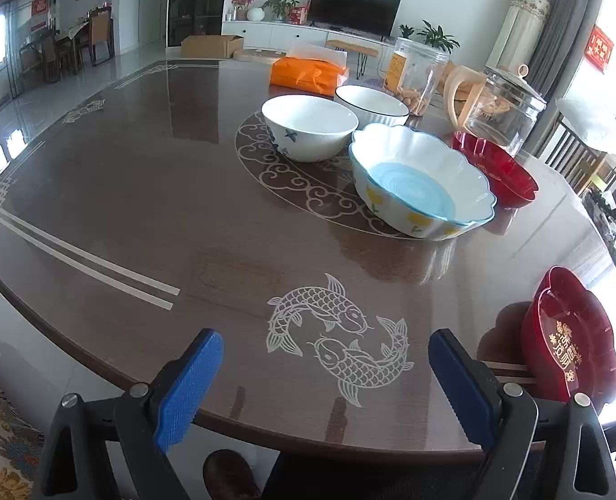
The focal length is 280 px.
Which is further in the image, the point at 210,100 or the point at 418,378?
the point at 210,100

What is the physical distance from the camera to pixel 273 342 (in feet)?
0.601

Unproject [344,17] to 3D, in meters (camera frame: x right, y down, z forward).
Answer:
(0.320, -2.316, 2.026)

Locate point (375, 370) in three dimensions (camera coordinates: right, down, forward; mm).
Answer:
(47, 85, 179)

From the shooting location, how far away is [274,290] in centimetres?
20.9

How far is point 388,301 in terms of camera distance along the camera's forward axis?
0.217 m

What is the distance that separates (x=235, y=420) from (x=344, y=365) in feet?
0.271

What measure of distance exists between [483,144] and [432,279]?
0.344m

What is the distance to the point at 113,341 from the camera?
0.524 ft

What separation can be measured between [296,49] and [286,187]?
367 mm

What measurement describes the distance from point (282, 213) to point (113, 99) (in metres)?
0.497

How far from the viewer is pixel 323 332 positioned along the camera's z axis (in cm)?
19.3

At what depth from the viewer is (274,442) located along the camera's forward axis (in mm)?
145

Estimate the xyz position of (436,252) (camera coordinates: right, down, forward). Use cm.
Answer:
(12.8, 0.2, 25.9)

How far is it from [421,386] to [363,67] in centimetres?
288.0

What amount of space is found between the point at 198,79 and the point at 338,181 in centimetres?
43.9

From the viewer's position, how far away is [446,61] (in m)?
0.400

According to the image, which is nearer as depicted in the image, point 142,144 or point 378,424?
point 378,424

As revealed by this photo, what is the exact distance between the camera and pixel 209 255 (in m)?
0.219

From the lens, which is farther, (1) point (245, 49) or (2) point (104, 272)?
(1) point (245, 49)

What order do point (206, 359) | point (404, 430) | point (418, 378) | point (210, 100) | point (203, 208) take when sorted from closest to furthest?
point (206, 359), point (404, 430), point (418, 378), point (203, 208), point (210, 100)

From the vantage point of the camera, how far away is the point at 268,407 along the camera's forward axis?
0.155 m

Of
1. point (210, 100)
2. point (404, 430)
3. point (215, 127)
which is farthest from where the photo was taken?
point (210, 100)
